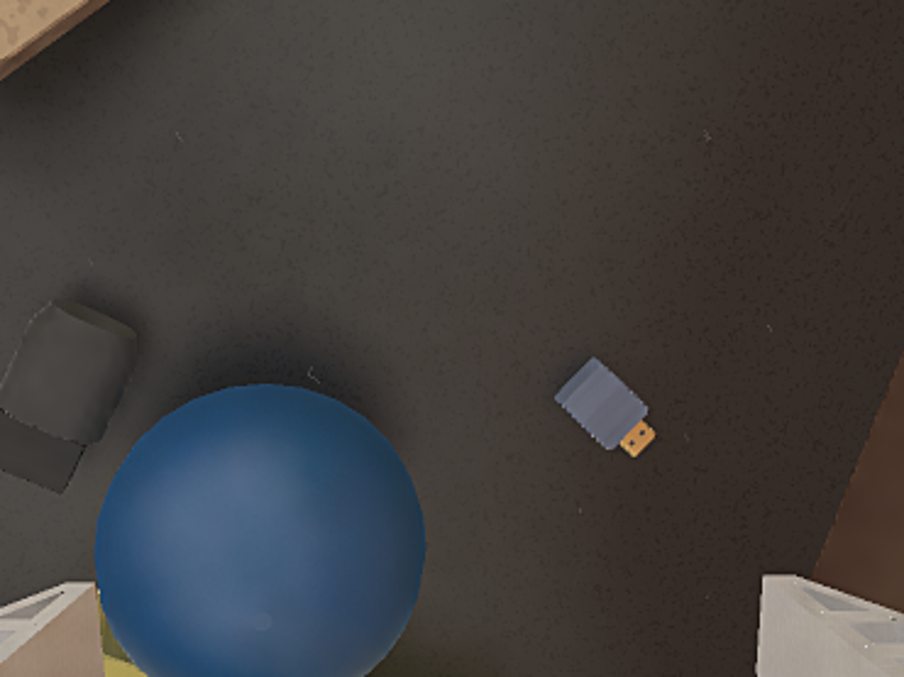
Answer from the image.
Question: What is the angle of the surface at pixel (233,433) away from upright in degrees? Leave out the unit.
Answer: 28

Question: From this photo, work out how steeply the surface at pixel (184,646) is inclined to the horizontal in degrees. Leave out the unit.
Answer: 26

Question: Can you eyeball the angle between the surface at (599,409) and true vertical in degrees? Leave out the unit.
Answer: 90

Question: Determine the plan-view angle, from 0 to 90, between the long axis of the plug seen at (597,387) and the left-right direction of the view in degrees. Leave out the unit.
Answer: 44

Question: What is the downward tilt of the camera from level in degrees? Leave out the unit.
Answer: 75

